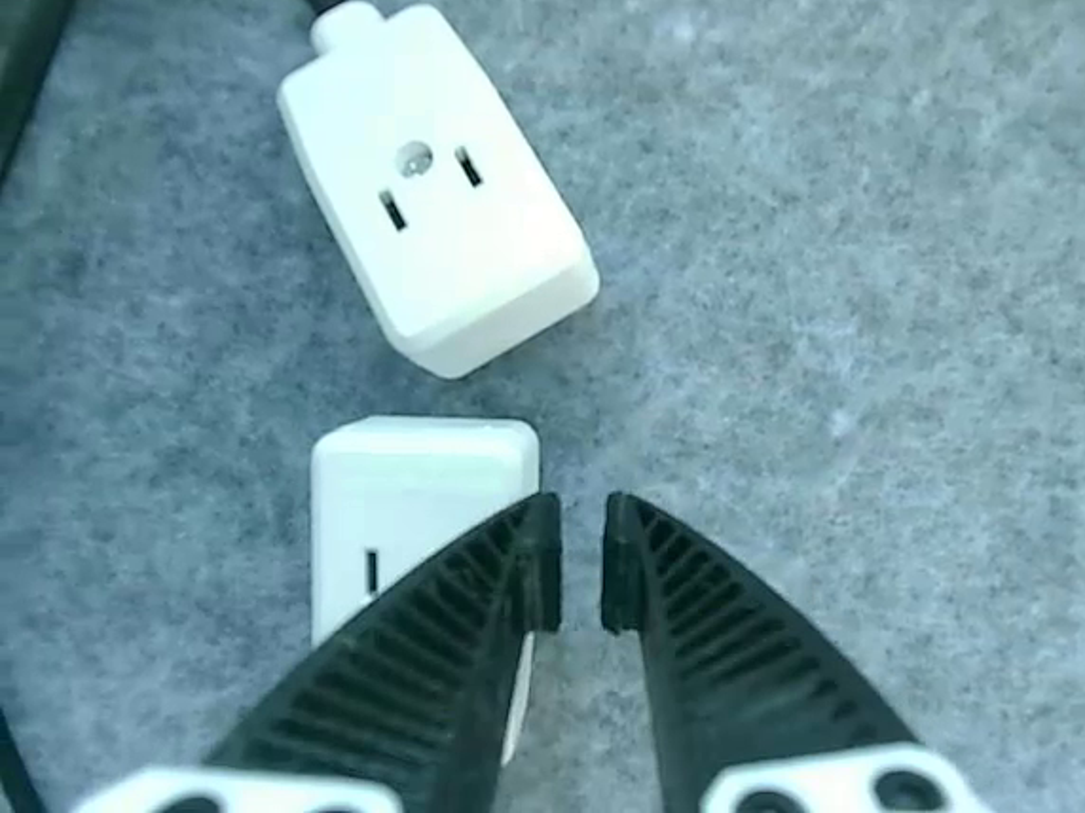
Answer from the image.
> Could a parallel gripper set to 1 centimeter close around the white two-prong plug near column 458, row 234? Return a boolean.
false
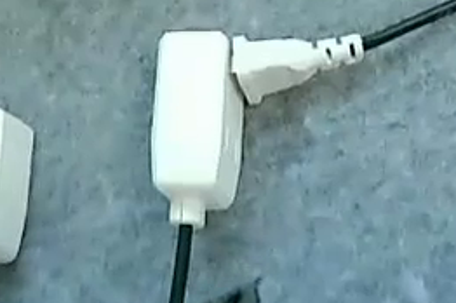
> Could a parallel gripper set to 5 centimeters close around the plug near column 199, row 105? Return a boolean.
true
